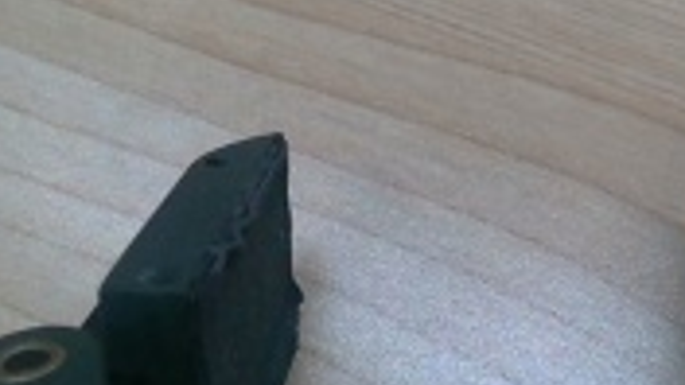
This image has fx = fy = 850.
Has the spot at [188, 196] got more than 10 cm of space between it and the camera? No.
Would the spot at [581, 313] be farther from the viewpoint than the spot at [231, 9]? No.
Work out which of the spot at [118, 60] and the spot at [531, 231] is closer to the camera. The spot at [531, 231].
What's the z-distance of the spot at [212, 52] from the camera? Roughly is fine. ~13 cm.
how far away is the spot at [492, 138] from the camera in this shot
Roughly is fine. ~12 cm.
